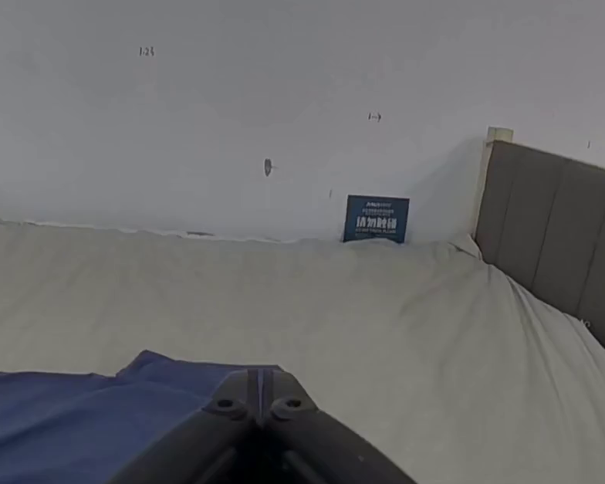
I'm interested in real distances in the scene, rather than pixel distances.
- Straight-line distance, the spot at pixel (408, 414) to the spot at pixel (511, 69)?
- 1.026 metres
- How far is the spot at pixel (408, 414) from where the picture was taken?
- Around 0.516 metres.
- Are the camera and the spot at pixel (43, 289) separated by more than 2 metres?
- no
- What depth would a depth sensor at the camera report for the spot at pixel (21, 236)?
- Roughly 0.899 metres.
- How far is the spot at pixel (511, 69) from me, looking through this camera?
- 1.104 metres from the camera.
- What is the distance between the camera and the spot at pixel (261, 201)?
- Looks like 1.157 metres.
